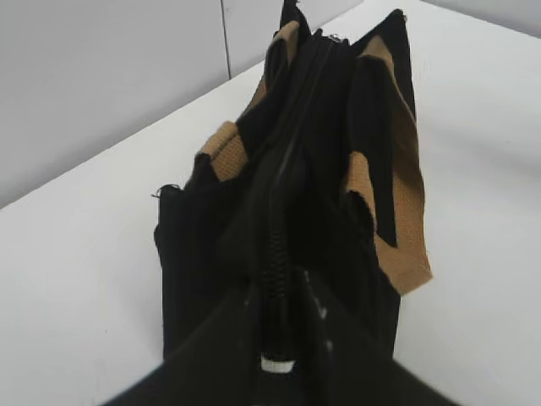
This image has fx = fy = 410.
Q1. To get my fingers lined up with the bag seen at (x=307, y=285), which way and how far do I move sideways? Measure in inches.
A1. 0.3 inches to the right

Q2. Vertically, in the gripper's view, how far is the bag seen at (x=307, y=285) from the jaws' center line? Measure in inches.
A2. 0.5 inches up

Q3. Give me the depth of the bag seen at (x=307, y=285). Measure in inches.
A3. approx. 4.1 inches

